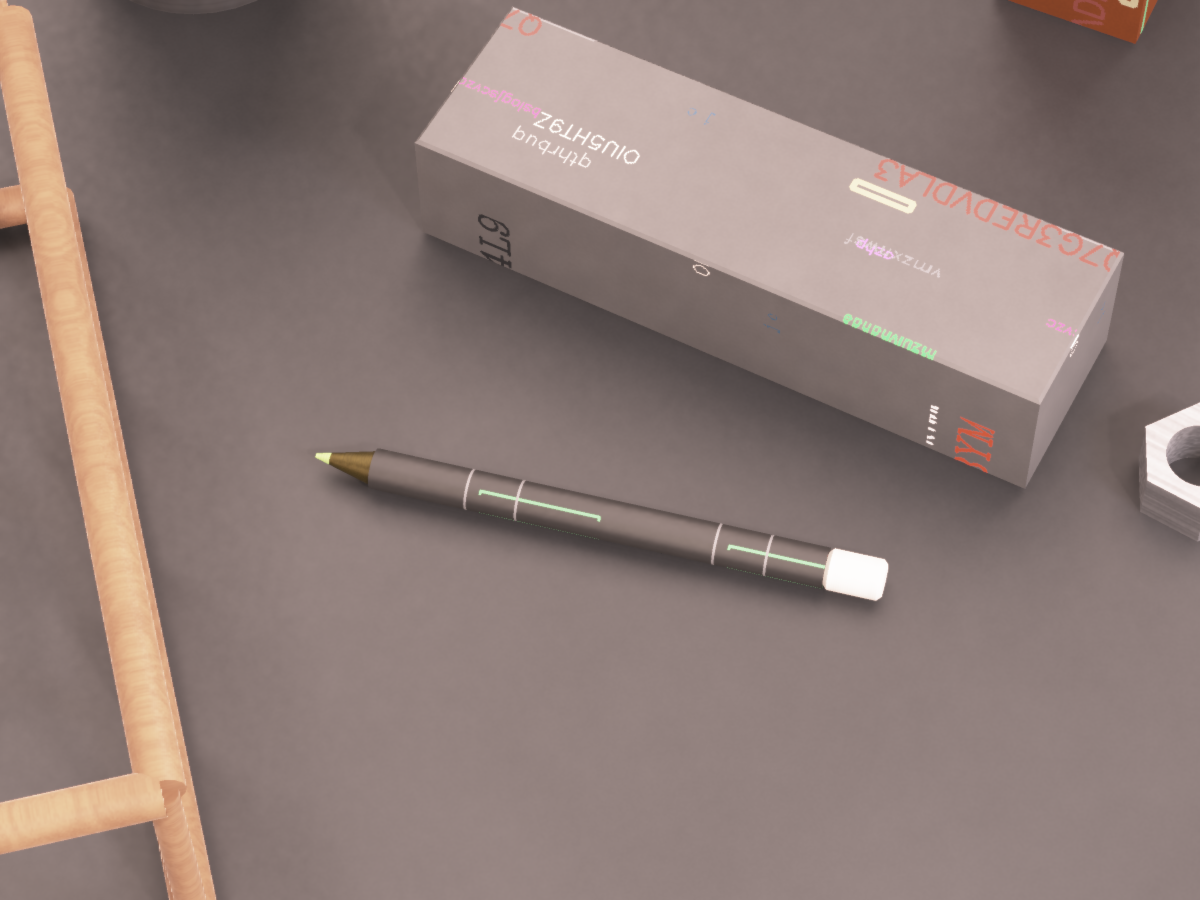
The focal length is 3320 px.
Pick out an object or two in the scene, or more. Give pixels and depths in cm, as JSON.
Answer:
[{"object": "pen", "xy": [615, 521], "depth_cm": 75.4}]

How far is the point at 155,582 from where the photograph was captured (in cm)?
75.7

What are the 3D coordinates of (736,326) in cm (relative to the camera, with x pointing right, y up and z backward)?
(3.2, 2.9, -77.4)

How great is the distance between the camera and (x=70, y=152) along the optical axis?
82.6cm

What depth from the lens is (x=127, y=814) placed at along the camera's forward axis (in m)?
0.641

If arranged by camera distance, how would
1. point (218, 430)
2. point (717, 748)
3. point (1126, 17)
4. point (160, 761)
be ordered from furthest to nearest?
point (1126, 17)
point (218, 430)
point (717, 748)
point (160, 761)

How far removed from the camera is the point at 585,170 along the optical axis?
775 millimetres

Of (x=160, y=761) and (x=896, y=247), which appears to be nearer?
(x=160, y=761)

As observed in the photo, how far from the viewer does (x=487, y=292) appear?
801mm

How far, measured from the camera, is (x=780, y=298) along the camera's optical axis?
0.756 m

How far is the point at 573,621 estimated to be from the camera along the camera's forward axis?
75.0 centimetres

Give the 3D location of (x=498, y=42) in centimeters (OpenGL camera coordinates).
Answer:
(-2.4, 9.8, -79.7)

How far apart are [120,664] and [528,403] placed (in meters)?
0.157

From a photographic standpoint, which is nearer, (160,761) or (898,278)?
(160,761)

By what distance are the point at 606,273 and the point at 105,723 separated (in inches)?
6.24

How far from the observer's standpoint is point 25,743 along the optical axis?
735mm

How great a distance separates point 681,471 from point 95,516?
15.5 cm

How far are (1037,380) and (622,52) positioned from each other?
133 millimetres
